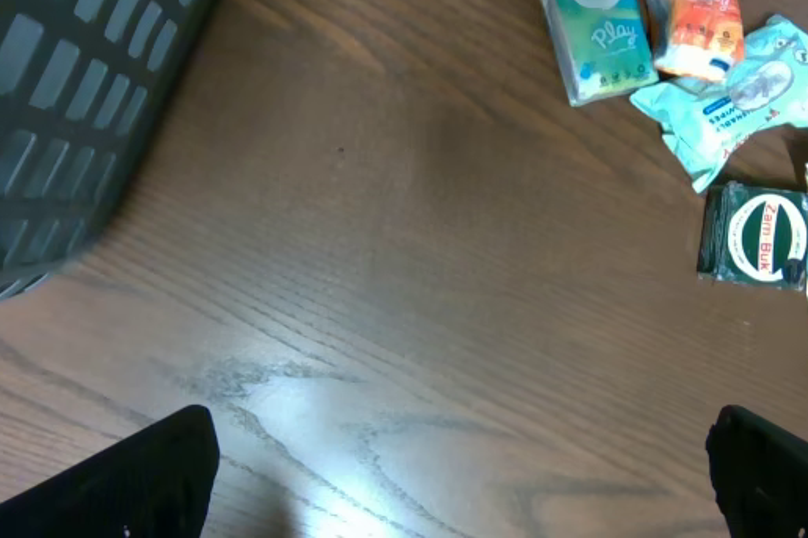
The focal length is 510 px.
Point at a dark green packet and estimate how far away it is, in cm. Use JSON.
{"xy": [757, 218], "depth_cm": 32.2}
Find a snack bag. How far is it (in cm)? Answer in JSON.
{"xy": [777, 91], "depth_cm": 30.5}
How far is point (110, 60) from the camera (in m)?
0.210
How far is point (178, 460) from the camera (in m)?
0.083
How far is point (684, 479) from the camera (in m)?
0.347
